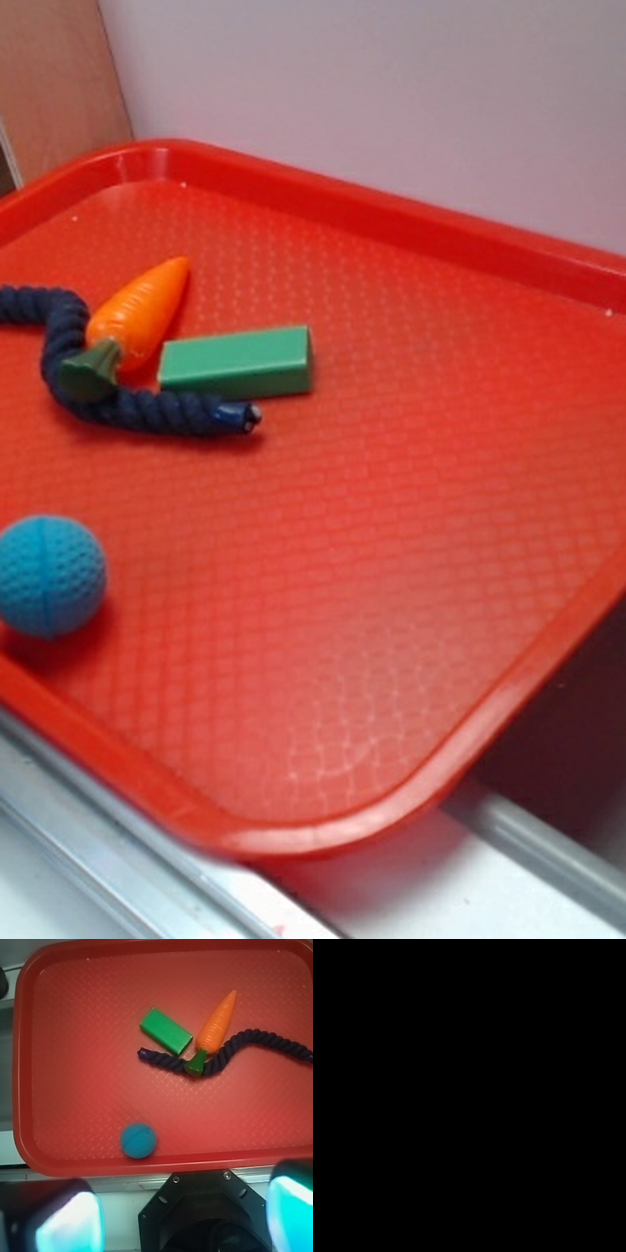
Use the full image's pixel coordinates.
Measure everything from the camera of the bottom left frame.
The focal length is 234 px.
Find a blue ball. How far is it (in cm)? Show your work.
Location: (138, 1140)
Endpoints: (121, 1140), (157, 1140)
Apparent span = 157 - 121 = 36 px
True span ≈ 4.0 cm
Distance from the camera = focal length * true span / apparent span = 234 * 4.0 / 36 = 26.0 cm
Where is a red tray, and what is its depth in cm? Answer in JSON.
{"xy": [184, 1162], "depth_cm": 27.4}
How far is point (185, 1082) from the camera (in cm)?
29.3
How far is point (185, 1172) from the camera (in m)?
0.272
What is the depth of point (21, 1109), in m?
0.271
